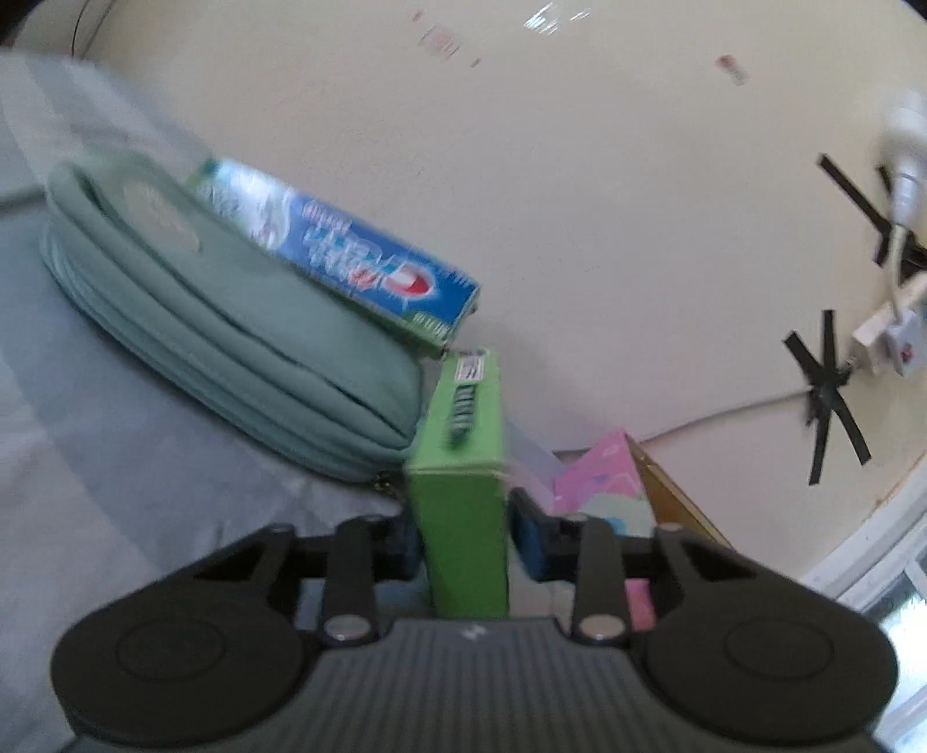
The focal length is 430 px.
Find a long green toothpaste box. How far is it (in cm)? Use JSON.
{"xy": [455, 469], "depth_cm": 10.7}
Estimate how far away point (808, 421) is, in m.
0.357
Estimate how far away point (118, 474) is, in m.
0.094
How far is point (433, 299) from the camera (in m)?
0.193
